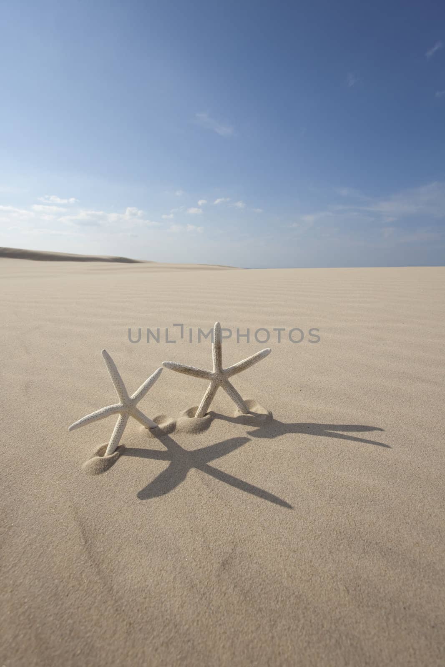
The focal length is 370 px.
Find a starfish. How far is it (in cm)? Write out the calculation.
Pixel: (218, 374)
Endpoints: (166, 367), (270, 352)
Size in the image = sqrt((270 - 166)**2 + (367 - 352)**2) = 105 px
True size ~ 14.0 cm
Distance = focal length * true size / size in the image = 370 * 14.0 / 105 = 49.3 cm
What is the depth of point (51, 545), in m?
0.333
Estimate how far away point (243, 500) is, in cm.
37.0
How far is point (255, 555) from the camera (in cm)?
32.2
